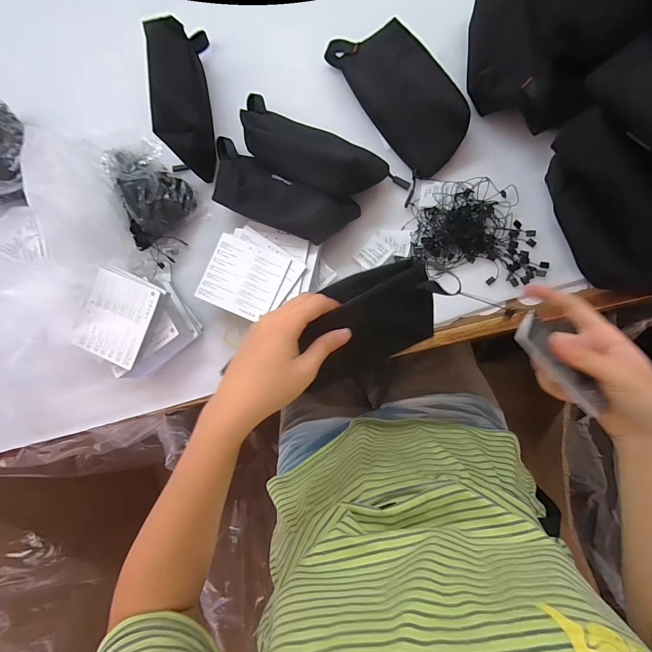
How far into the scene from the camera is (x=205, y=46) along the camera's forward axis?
1.693ft

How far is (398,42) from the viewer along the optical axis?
0.43 m

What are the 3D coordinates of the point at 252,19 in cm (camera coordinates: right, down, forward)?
(-10.6, -44.5, 51.7)

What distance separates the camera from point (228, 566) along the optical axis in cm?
60.1

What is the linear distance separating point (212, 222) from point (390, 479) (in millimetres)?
409

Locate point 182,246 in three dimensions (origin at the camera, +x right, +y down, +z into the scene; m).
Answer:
(-0.200, -0.108, 0.479)

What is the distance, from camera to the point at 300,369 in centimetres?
26.9

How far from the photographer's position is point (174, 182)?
0.47m

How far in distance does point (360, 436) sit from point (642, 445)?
0.26m

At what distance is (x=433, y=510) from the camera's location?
29.5 centimetres

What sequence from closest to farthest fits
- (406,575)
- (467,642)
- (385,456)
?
1. (467,642)
2. (406,575)
3. (385,456)

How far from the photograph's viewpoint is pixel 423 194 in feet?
1.40

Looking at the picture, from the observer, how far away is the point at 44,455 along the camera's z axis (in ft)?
2.25

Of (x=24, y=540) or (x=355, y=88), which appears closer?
(x=355, y=88)

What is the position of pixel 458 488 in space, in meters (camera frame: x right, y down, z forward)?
(0.125, 0.155, 0.298)

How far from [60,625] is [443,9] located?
128.1cm

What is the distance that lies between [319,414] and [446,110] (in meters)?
0.44

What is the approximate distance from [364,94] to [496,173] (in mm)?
199

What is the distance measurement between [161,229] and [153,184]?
0.06 m

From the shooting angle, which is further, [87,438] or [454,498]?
[87,438]

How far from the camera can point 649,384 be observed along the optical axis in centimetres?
24.7

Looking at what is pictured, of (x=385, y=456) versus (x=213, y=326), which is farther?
(x=213, y=326)

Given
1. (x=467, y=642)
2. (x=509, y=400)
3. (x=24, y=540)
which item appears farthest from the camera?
(x=24, y=540)
